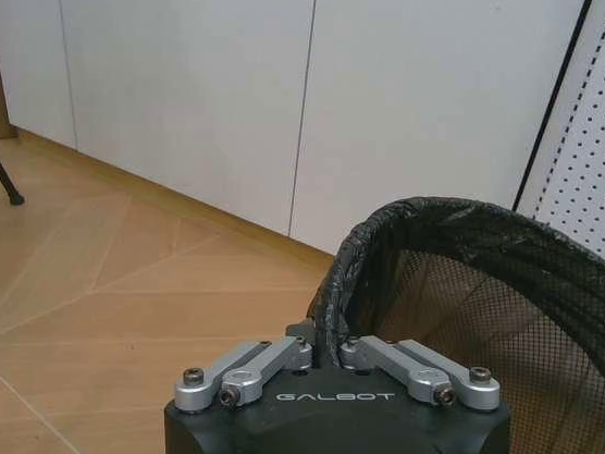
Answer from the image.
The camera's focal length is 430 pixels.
Q: At what distance from the camera does pixel column 299, row 112 appear? In millimetres, please.
A: Roughly 804 millimetres from the viewpoint.
Q: Pixel column 299, row 112 to pixel column 169, row 131, how far? In millimetres, please.
A: Just about 381 millimetres.
Q: How much distance separates the camera from pixel column 169, row 131? In millimetres, please.
A: The camera is 1021 millimetres from pixel column 169, row 131.
Q: Tell me if pixel column 108, row 412 is beyond 440 millimetres from the camera.
A: Yes.
Q: How far is pixel column 111, row 3 from where the picture was taken? In millimetres, please.
A: Around 996 millimetres.
Q: Which is nearer to us in this shot, pixel column 122, row 89 or pixel column 140, row 384?
A: That's pixel column 140, row 384.
Q: How far is pixel column 419, row 19 from me, looking through this camera? In millimetres, please.
A: Somewhere near 638 millimetres.
